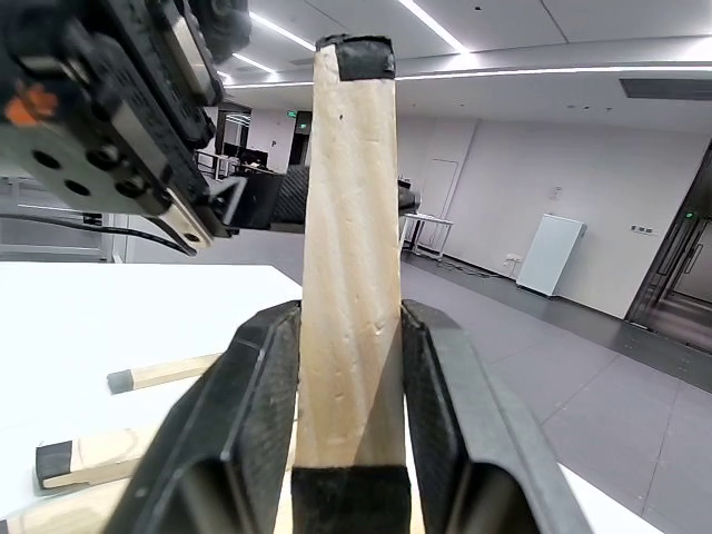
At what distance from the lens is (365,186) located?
0.098 m

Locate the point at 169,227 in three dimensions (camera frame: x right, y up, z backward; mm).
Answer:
(-68, 22, -124)

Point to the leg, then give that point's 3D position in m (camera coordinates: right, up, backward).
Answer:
(350, 211), at (-0.001, 0.021, -0.097)

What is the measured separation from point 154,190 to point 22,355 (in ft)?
1.333

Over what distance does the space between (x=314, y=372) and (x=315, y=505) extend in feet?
0.100

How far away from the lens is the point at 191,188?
0.392ft

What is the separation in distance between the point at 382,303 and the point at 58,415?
360mm

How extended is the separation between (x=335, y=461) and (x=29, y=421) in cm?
35.0

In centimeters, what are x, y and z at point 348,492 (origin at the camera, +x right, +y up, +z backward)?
(-0.1, -4.9, -8.1)

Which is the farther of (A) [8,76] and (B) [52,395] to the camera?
(B) [52,395]

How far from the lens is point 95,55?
7.6cm

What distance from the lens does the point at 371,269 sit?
9.3 cm

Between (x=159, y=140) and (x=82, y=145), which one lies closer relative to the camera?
(x=82, y=145)

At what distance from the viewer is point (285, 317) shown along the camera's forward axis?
0.269 ft

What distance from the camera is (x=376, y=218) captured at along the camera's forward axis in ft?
0.316

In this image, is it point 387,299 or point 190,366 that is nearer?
point 387,299

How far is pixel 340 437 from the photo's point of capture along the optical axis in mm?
83

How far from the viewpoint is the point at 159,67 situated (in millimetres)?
102
